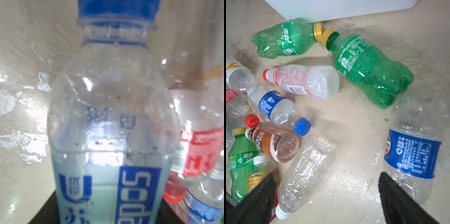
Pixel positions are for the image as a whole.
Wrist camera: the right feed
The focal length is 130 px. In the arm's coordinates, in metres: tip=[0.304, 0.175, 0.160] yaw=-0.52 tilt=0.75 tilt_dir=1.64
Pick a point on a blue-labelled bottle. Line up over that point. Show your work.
Blue-labelled bottle: at (411, 155)
Spot straight below the gripper: (363, 152)
Gap right in the picture ≈ 0.066 m
Gap up in the picture ≈ 0.010 m (measured parallel to the ground, though from here the point appears below the landing spot)
Picture right, in the arm's axes = (cos(yaw), sin(yaw)) = (cos(-0.52), sin(-0.52)) = (0.868, -0.497)
Picture up, in the arm's axes = (-sin(yaw), cos(yaw)) = (0.497, 0.868)
Move = gap right × picture right + gap up × picture up = 0.066 × (0.868, -0.497) + 0.010 × (0.497, 0.868) = (0.062, -0.024) m
Target = tip + move = (0.304, 0.175) + (0.062, -0.024) = (0.366, 0.151) m
Length of the move = √(0.062² + (-0.024)²) = 0.066 m
Lined up already (within 0.02 m)? 0.066 ≥ 0.02, so no
